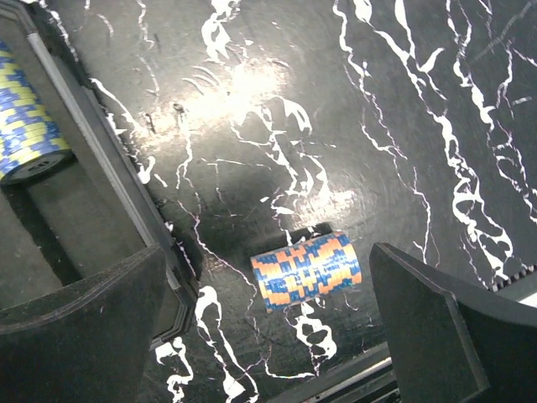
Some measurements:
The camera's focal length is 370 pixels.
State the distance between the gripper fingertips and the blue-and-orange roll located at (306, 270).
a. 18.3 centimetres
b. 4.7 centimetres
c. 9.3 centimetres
c

